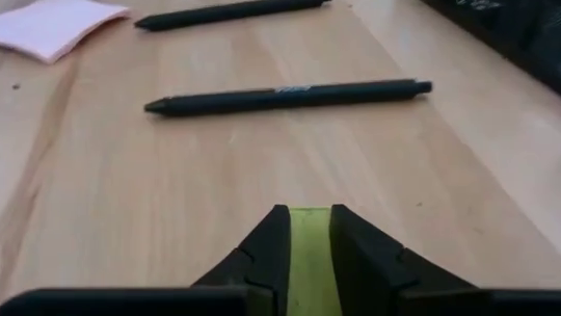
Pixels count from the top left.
**Is the surface at (502,234) less than 5.9 cm from the camera?**
nope

**Is the surface at (117,189) less than 7.1 cm from the camera?**
nope

**Is the surface at (204,142) less than 33 cm from the camera?**
yep

**Is the surface at (284,14) less than 50 cm from the camera?**
yep

**Is the surface at (163,69) less than 10 cm from the camera?**
nope

**Is the surface at (331,124) less than 11 cm from the camera?**
nope

